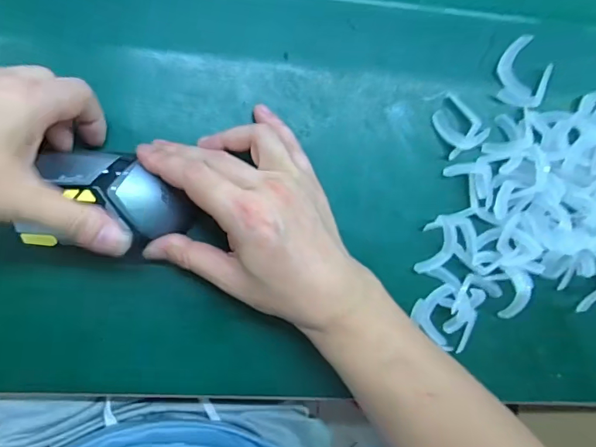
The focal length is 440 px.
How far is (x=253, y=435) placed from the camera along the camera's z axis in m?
0.417

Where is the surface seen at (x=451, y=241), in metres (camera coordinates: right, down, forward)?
(0.115, 0.014, 0.354)

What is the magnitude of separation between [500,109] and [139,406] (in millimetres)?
396

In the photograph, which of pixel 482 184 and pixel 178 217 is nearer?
pixel 178 217

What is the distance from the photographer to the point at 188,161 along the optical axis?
0.906ft

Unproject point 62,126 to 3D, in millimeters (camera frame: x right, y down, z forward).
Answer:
(-160, -66, 286)

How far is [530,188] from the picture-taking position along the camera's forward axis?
365 millimetres

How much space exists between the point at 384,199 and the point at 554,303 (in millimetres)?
166

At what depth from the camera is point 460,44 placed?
365 millimetres

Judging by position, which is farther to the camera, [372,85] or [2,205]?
[372,85]

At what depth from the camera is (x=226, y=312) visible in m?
0.310

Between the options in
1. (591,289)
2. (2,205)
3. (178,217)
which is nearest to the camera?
(2,205)

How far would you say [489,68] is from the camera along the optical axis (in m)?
0.366

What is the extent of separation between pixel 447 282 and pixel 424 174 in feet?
0.280

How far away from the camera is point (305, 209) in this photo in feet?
0.938

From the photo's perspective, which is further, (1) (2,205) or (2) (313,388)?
(2) (313,388)

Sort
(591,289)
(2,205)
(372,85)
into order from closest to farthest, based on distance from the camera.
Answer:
1. (2,205)
2. (372,85)
3. (591,289)

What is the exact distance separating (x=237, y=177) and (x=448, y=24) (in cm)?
21.4

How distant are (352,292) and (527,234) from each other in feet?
0.522

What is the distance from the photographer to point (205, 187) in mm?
266

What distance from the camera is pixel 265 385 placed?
33.2 centimetres

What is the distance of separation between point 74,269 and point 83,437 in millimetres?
171

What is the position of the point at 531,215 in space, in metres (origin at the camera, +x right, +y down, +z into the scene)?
(0.177, -0.006, 0.363)
